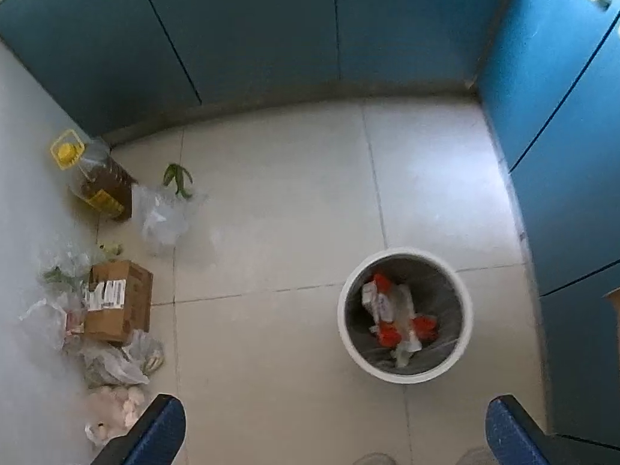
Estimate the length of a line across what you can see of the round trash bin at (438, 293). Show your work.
Physical size ≈ 24.7 cm
Edge pixels: (357, 363), (451, 269)
Apparent size = sqrt((451 - 357)^2 + (363 - 269)^2) = 133 px
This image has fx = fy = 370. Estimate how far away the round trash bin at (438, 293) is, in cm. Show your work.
Distance from the camera = focal length * physical size / apparent size = 370 * 24.7 / 133 = 68.7 cm
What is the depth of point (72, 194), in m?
0.858
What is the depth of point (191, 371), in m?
0.896
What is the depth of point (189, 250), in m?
0.970
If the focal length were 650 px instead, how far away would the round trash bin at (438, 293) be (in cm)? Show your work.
Distance from the camera = focal length * physical size / apparent size = 650 * 24.7 / 133 = 120.7 cm
